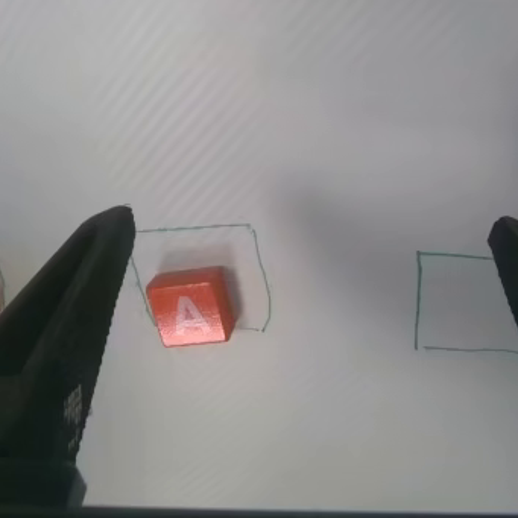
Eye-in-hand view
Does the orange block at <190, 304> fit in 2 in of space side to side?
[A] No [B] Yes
[B]

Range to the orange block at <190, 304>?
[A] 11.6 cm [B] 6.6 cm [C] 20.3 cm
[C]

